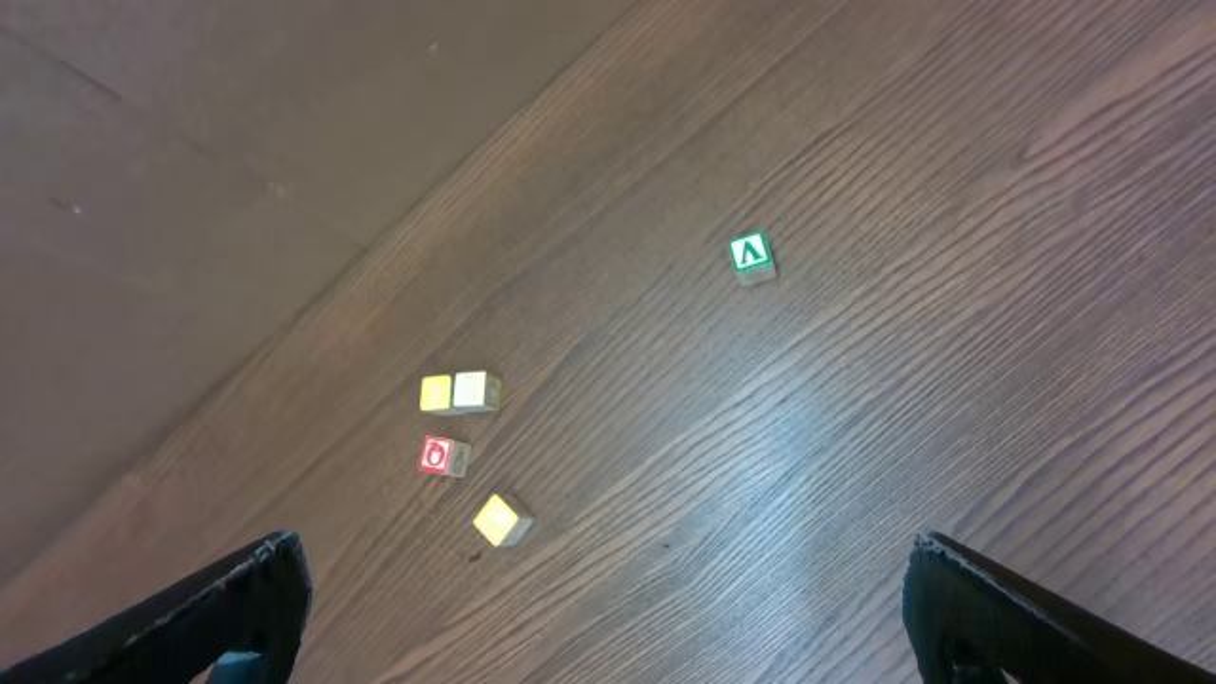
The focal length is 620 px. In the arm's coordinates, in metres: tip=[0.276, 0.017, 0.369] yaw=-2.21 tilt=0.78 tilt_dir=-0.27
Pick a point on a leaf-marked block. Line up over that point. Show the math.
Leaf-marked block: at (753, 263)
Where the gripper would land: (785, 532)
Offset right in the image ≈ -0.006 m
Offset up in the image ≈ 0.196 m
Image right, in the arm's axes = (cos(yaw), sin(yaw)) = (cos(-2.21), sin(-2.21)) = (-0.597, -0.803)
Image up, in the arm's axes = (-sin(yaw), cos(yaw)) = (0.803, -0.597)
Move = offset right * image right + offset up * image up = -0.006 * (-0.597, -0.803) + 0.196 * (0.803, -0.597) = (0.161, -0.112) m
Target = tip + move = (0.276, 0.017) + (0.161, -0.112) = (0.437, -0.095) m
Distance to move = sqrt(0.161^2 + (-0.112)^2) = 0.196 m
Already lined up (within 0.02 m)? 0.196 >= 0.02, so no
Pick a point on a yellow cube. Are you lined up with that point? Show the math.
Yellow cube: at (504, 521)
Where the gripper would land: (785, 532)
Offset right in the image ≈ -0.213 m
Offset up in the image ≈ 0.006 m
Image right, in the arm's axes = (cos(yaw), sin(yaw)) = (cos(-2.21), sin(-2.21)) = (-0.597, -0.803)
Image up, in the arm's axes = (-sin(yaw), cos(yaw)) = (0.803, -0.597)
Move = offset right * image right + offset up * image up = -0.213 * (-0.597, -0.803) + 0.006 * (0.803, -0.597) = (0.132, 0.167) m
Target = tip + move = (0.276, 0.017) + (0.132, 0.167) = (0.408, 0.184) m
Distance to move = sqrt(0.132^2 + 0.167^2) = 0.213 m
Lined up (within 0.02 m)? 0.213 >= 0.02, so no
